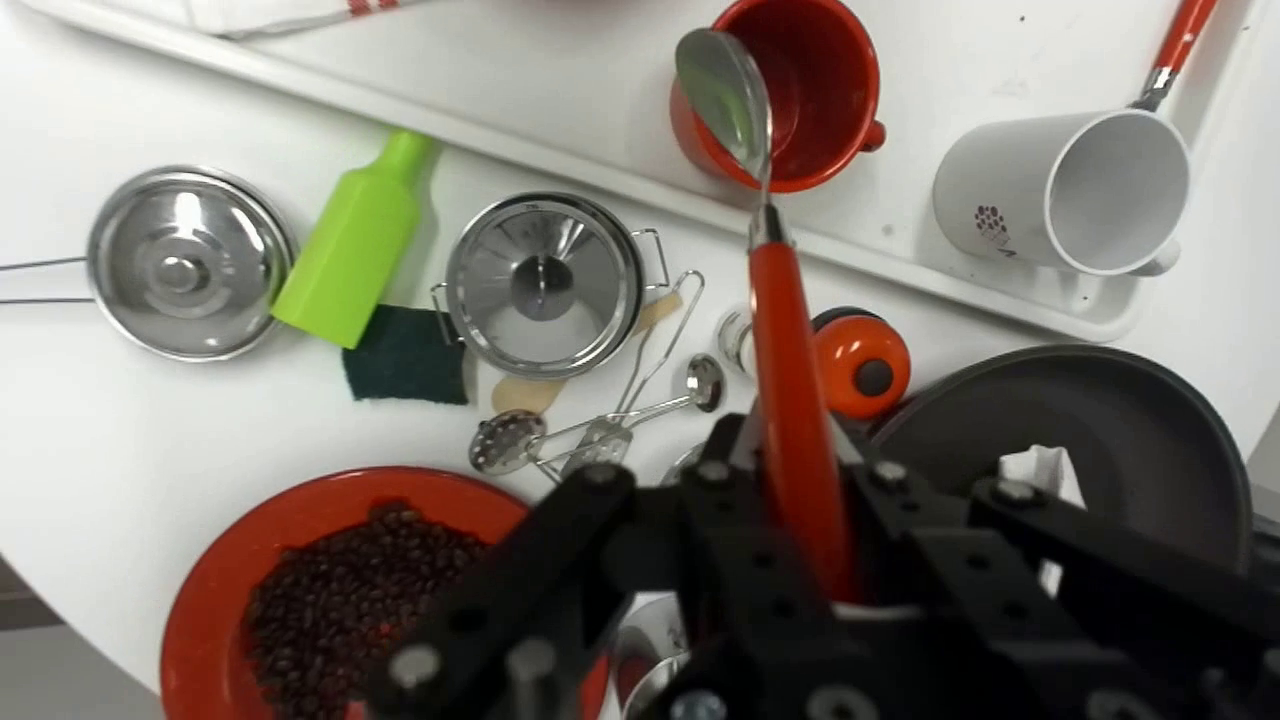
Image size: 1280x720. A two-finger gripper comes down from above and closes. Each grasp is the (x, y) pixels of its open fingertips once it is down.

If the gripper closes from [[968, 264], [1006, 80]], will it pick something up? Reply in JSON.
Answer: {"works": false, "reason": "slips"}

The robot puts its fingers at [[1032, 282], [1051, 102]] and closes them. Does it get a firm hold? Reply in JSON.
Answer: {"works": true}

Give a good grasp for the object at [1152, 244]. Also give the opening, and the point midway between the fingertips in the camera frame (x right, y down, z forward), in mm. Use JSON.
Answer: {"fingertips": [[1065, 281], [1087, 101]], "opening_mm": 90, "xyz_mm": [223, -87, 376]}

